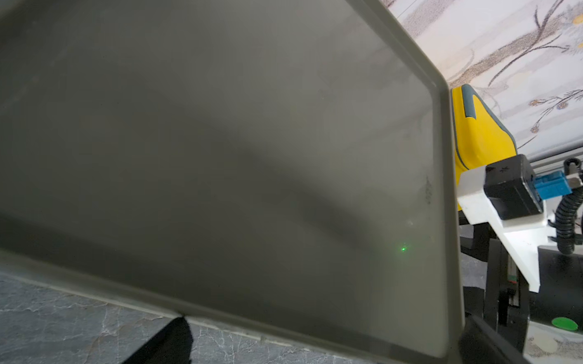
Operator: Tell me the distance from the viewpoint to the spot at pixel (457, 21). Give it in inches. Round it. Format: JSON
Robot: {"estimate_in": 19}
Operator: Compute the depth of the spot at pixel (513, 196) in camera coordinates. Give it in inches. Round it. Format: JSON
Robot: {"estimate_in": 6}
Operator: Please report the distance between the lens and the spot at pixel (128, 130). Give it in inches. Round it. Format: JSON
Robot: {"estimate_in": 4}
